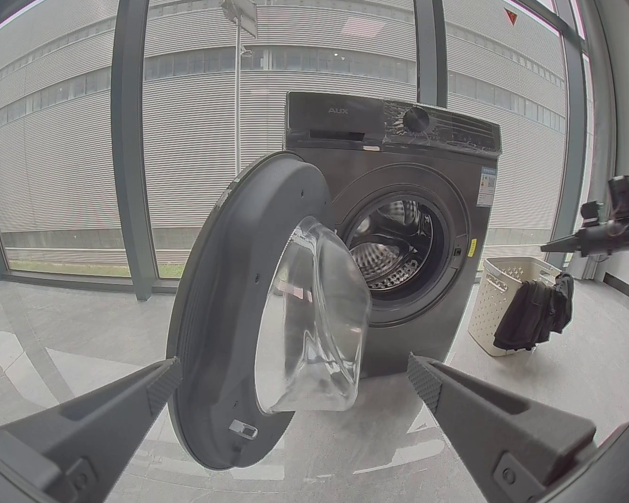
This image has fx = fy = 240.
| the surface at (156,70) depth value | 83 cm |
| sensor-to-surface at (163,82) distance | 86 cm |
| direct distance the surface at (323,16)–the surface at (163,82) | 83 cm |
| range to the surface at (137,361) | 72 cm |
